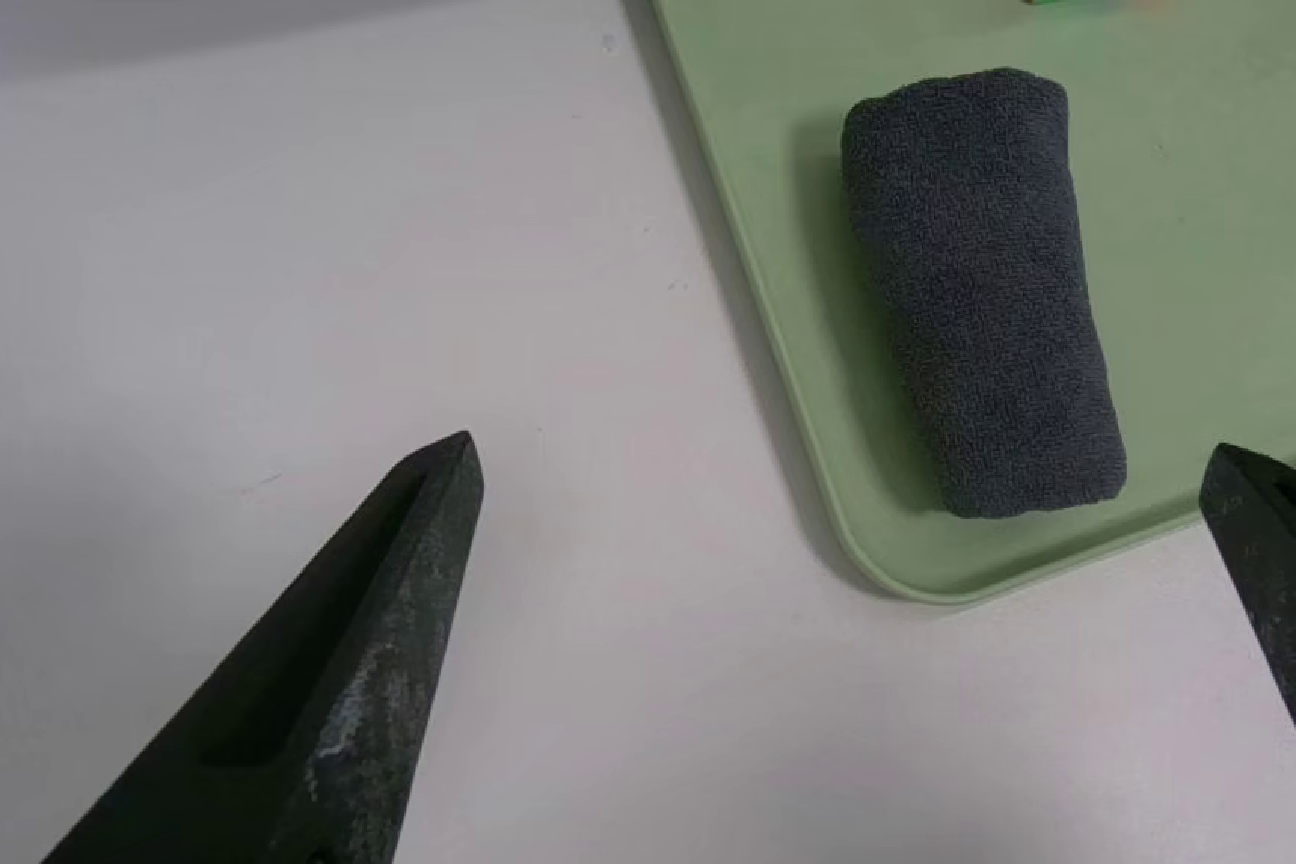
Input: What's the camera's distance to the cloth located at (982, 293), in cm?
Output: 26.2 centimeters.
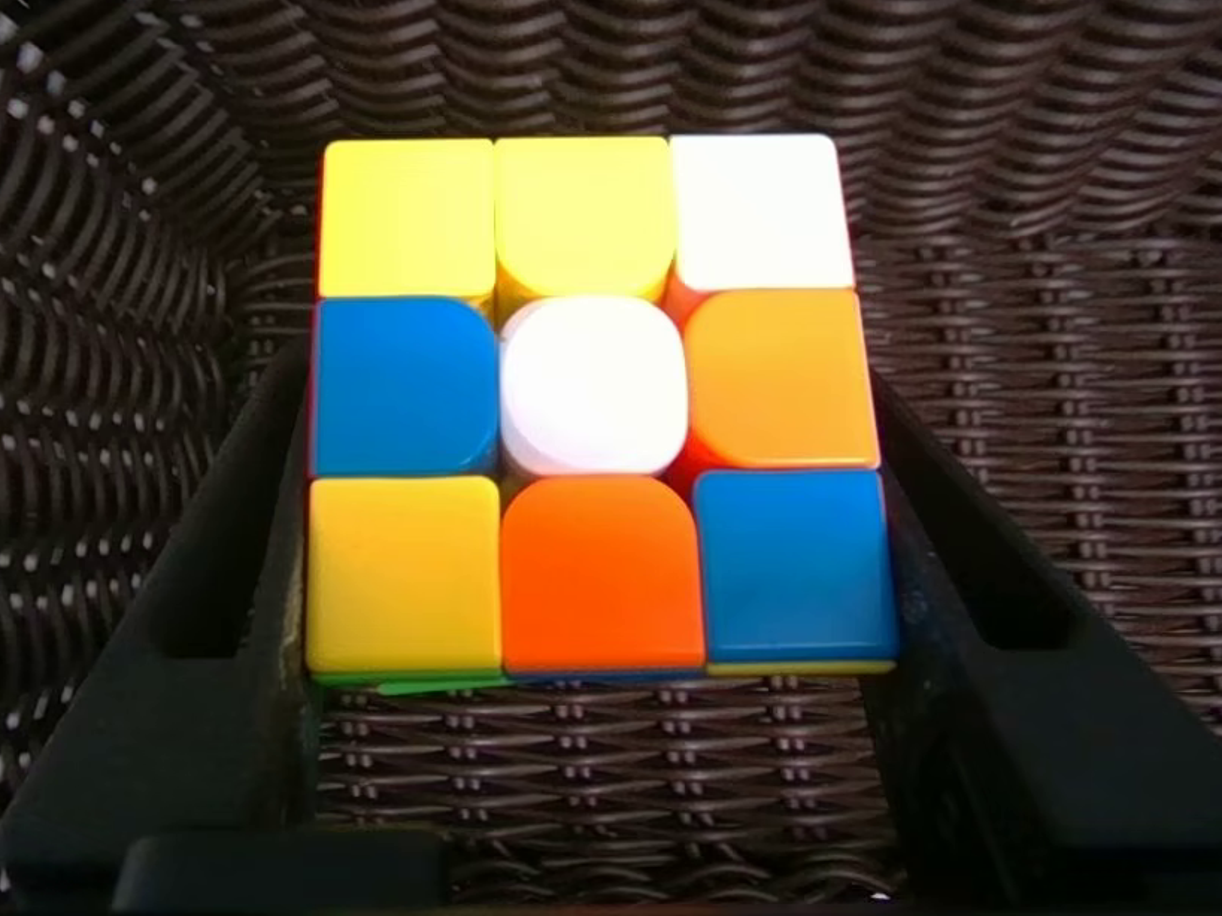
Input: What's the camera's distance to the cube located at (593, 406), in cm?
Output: 9.8 centimeters.
